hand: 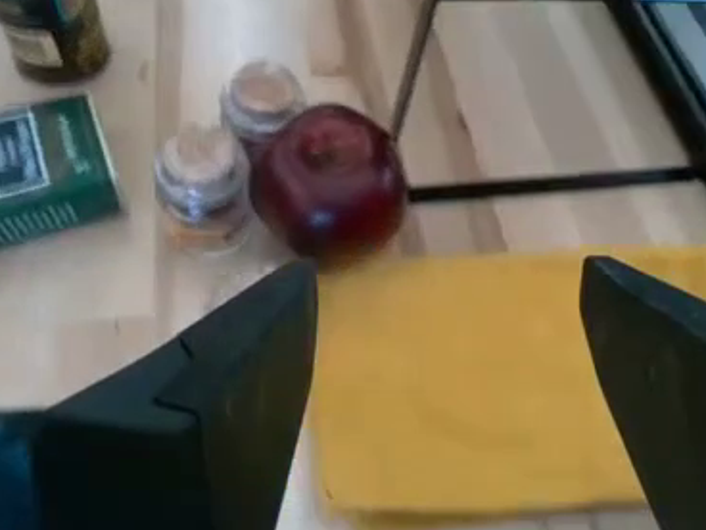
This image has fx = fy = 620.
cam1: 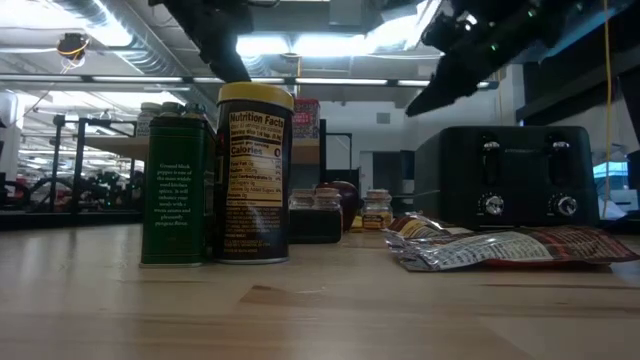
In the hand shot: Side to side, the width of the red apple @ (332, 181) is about 0.06 m.
